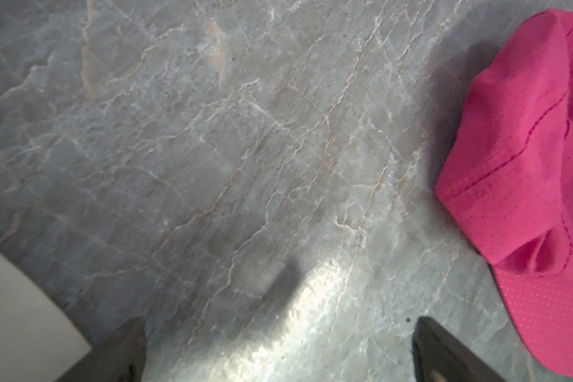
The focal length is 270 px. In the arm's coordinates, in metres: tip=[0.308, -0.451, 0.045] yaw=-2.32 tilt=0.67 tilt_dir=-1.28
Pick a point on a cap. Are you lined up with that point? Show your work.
Cap: at (547, 190)
Spot straight below the gripper: (252, 309)
Offset right in the image ~ 0.133 m
Offset up in the image ~ 0.048 m
Image right, in the arm's axes = (cos(yaw), sin(yaw)) = (cos(-2.32), sin(-2.32)) = (-0.681, -0.732)
Image up, in the arm's axes = (-sin(yaw), cos(yaw)) = (0.732, -0.681)
Move = offset right * image right + offset up * image up = 0.133 * (-0.681, -0.732) + 0.048 * (0.732, -0.681) = (-0.055, -0.130) m
Target = tip + move = (0.308, -0.451) + (-0.055, -0.130) = (0.253, -0.581) m
Length of the move = sqrt((-0.055)**2 + (-0.130)**2) = 0.141 m
Lined up (within 0.02 m)? 0.141 >= 0.02, so no
